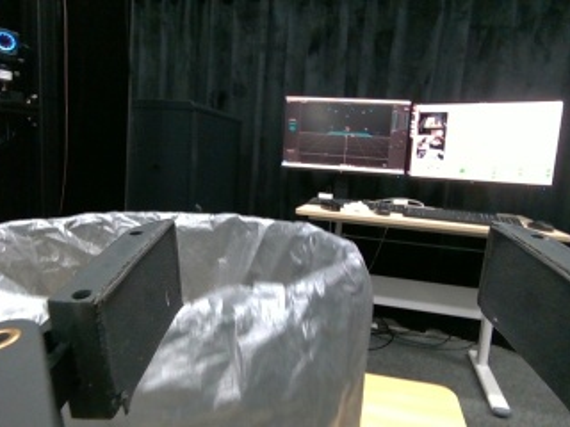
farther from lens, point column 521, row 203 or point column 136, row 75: Point column 136, row 75.
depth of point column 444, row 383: 1.6 m.
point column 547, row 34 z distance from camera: 1.8 m.
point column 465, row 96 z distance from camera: 1.9 m.
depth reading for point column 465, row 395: 1.6 m.
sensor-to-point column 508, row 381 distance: 1.7 m.
